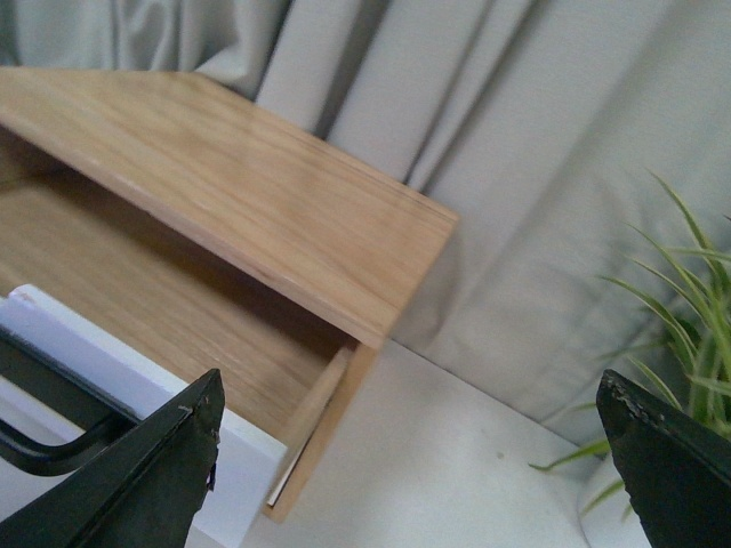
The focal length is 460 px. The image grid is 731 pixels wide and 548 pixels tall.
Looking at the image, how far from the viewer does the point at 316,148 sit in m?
0.480

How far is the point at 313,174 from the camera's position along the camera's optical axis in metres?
0.420

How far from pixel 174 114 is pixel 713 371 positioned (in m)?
0.516

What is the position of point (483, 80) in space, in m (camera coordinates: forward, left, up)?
(0.424, -0.110, 0.187)

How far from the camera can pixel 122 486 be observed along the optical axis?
2.68 inches

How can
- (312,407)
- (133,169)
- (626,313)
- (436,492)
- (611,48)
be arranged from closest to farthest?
(312,407) < (133,169) < (611,48) < (436,492) < (626,313)

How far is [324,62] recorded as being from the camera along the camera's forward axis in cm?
46.8

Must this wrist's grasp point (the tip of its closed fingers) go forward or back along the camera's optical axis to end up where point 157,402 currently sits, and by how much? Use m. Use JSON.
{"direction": "forward", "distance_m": 0.090}

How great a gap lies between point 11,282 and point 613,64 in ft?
1.637

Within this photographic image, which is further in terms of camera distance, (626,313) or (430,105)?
(626,313)

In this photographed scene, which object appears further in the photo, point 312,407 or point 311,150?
point 311,150

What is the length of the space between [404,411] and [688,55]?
0.437 m

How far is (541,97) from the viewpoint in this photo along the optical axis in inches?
16.71

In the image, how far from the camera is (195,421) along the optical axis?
8.7 centimetres

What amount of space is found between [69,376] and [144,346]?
0.090 meters

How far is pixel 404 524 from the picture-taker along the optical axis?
404mm

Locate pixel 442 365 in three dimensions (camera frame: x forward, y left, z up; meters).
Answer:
(0.609, -0.102, -0.116)

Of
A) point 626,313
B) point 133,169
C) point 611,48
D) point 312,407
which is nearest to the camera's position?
point 312,407

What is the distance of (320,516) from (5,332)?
0.275 metres

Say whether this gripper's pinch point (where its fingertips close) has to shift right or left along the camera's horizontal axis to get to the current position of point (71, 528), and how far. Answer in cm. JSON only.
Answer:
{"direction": "left", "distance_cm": 4.8}

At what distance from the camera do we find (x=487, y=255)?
1.670ft

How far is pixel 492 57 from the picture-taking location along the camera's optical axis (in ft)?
1.357

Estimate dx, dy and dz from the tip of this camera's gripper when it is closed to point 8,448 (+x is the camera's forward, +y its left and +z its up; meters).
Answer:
(0.074, 0.146, -0.043)

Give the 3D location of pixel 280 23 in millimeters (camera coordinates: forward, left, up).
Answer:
(475, 90, 270)

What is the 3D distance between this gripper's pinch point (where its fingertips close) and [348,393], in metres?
0.185

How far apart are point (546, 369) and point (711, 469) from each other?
20.30 inches
